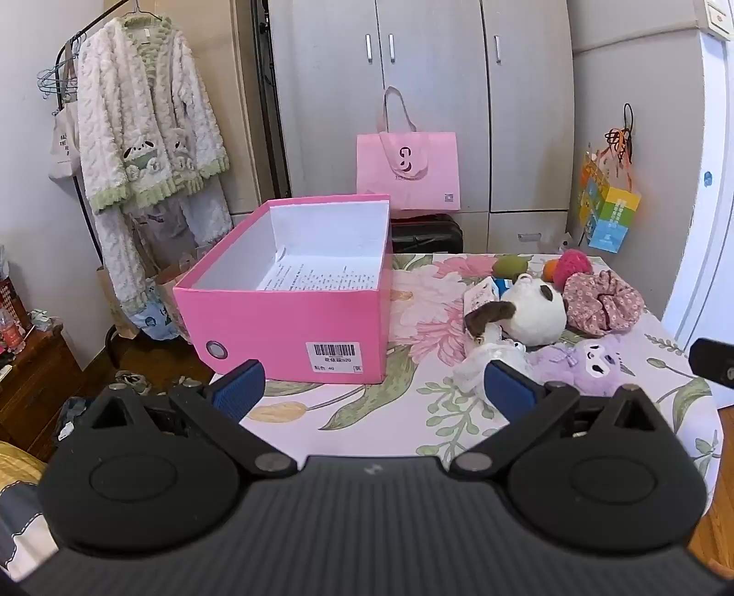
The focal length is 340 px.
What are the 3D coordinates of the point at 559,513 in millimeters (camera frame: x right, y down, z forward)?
(31, 38, 40)

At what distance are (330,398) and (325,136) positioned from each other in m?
0.948

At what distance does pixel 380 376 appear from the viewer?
316mm

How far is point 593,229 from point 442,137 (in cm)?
52.4

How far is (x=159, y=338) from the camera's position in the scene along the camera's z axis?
120.0 centimetres

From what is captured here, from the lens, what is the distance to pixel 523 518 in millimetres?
42

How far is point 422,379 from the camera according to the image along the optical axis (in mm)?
326

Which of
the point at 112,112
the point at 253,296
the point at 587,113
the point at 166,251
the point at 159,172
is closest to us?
the point at 253,296

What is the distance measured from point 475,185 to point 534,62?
0.513 metres

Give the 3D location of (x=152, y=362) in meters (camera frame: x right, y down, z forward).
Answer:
(-0.990, 0.360, 1.296)

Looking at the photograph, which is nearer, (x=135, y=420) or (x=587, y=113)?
(x=135, y=420)

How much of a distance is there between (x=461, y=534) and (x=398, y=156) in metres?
1.044

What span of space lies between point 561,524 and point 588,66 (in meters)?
1.335

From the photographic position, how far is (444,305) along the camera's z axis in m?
0.436

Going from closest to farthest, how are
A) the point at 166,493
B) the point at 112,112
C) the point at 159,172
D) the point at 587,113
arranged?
the point at 166,493
the point at 112,112
the point at 159,172
the point at 587,113

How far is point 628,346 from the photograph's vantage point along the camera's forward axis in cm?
32.0

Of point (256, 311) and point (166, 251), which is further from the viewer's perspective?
point (166, 251)

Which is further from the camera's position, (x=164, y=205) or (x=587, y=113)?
(x=164, y=205)

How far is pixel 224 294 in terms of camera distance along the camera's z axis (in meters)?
0.284

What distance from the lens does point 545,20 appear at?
799 mm

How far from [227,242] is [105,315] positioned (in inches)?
54.51

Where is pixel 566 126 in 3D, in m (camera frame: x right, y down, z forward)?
(0.704, -0.566, 0.990)

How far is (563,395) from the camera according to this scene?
79mm
